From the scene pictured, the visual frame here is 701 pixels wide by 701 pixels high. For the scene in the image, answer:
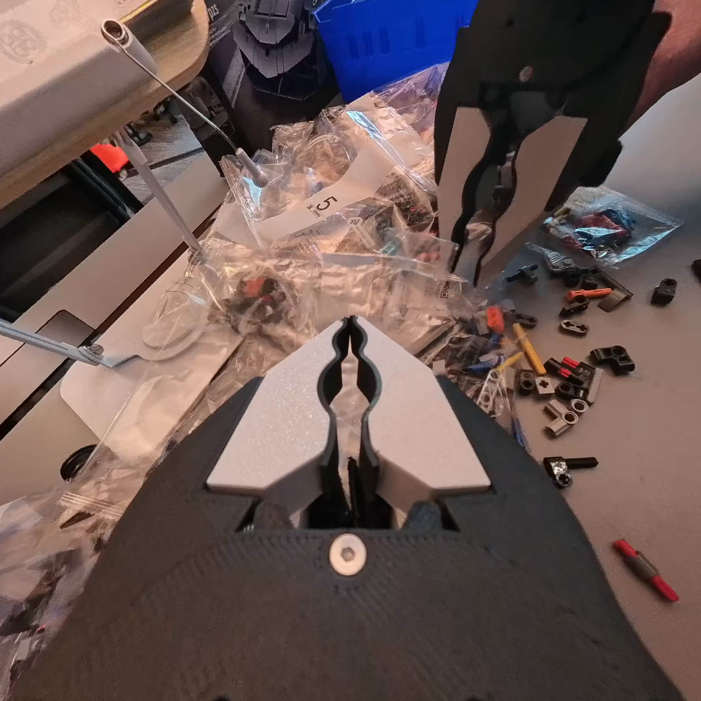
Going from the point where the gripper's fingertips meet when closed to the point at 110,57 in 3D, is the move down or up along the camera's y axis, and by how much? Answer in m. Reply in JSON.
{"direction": "up", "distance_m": 0.133}

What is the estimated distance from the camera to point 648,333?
0.180 metres

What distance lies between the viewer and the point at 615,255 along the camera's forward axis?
20.7 cm

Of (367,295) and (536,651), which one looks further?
(367,295)

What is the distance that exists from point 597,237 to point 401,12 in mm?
352

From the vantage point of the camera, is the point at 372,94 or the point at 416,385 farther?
the point at 372,94

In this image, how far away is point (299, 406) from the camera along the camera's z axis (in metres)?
0.083

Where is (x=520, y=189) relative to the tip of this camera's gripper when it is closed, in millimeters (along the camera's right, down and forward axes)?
(94, -74, 12)

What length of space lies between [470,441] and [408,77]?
44.3cm

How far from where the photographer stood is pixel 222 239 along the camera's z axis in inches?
11.80

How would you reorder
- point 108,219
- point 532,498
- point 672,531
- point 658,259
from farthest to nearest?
1. point 108,219
2. point 658,259
3. point 672,531
4. point 532,498

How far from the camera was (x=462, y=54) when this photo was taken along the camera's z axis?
6.20 inches

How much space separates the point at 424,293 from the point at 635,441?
145 millimetres

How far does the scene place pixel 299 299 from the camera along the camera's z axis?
0.235m

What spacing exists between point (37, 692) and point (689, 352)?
0.901ft

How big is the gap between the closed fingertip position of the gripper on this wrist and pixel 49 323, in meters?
0.426

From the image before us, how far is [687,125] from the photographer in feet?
0.837

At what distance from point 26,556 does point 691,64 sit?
0.435 m

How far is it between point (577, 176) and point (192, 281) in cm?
28.9

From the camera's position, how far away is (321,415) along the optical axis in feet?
0.265

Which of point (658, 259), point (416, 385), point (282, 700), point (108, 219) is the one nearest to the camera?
point (282, 700)

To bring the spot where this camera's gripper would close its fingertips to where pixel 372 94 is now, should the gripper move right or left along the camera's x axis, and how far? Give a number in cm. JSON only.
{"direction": "right", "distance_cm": 2.7}

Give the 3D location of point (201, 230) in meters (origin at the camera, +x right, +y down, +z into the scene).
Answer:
(-0.193, -0.155, 0.381)

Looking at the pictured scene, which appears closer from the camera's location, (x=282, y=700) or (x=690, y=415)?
(x=282, y=700)

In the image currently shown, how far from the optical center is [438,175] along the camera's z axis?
19.0cm

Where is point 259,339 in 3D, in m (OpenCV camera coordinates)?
(-0.077, -0.009, 0.249)

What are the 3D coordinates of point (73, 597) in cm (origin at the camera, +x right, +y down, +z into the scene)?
(-15.3, 13.6, 16.2)
